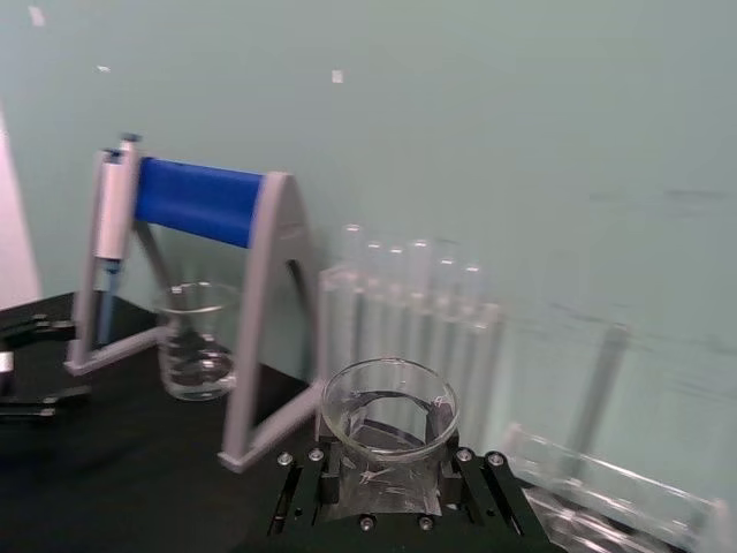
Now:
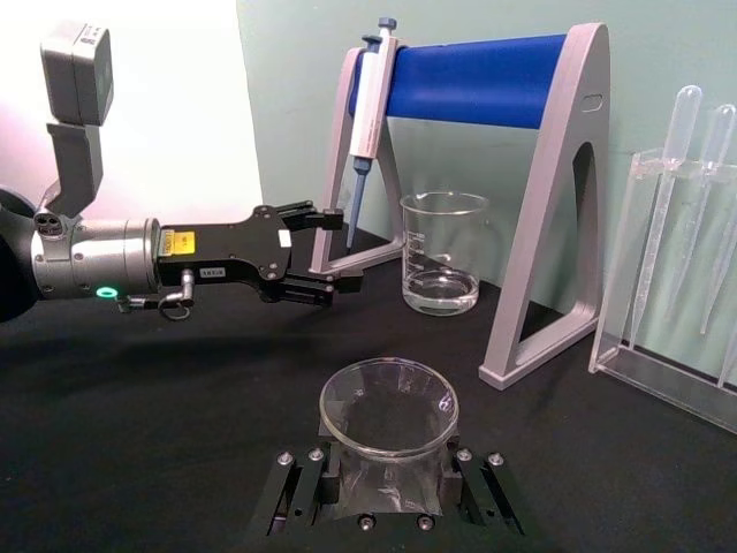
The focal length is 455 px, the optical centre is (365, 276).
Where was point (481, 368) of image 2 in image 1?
[221, 455]
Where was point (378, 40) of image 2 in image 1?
[120, 153]
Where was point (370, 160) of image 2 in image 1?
[118, 261]
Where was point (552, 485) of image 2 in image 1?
out of view
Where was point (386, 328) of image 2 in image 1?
[141, 423]
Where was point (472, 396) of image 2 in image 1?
[210, 485]
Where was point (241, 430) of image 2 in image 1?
out of view
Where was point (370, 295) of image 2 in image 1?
[132, 386]
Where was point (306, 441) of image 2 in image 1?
out of view
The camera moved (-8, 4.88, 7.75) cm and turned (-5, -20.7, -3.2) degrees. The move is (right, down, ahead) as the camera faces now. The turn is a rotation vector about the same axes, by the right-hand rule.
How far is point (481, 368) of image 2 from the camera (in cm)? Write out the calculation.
Match in image 1: (221, 455)
Lens distortion: small
With the camera's turn undone = (221, 455) rotated by (5, 20.7, 3.2) degrees = (384, 400)
Shift in x = 384 - 481 = -97 px
Pixels from centre = 384 - 365 = 19 px
Depth = (focal length * move right - pixels from centre * move ahead) / shift = (455 * (-8) - 19 * 7.75) / (-97) = (-3640 - 147.25) / (-97) = -3787.25 / (-97) = 39.0 cm
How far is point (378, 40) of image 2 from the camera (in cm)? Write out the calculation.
Match in image 1: (120, 153)
Lens distortion: small
With the camera's turn undone = (120, 153) rotated by (5, 20.7, 3.2) degrees = (308, 117)
Shift in y = 117 - 40 = 77 px
Pixels from centre = 117 - 276 = -159 px
Depth = (focal length * move down - pixels from centre * move ahead) / shift = (455 * 4.88 - (-159) * 7.75) / 77 = (2220.4 - (-1232.25)) / 77 = 3452.65 / 77 = 44.8 cm
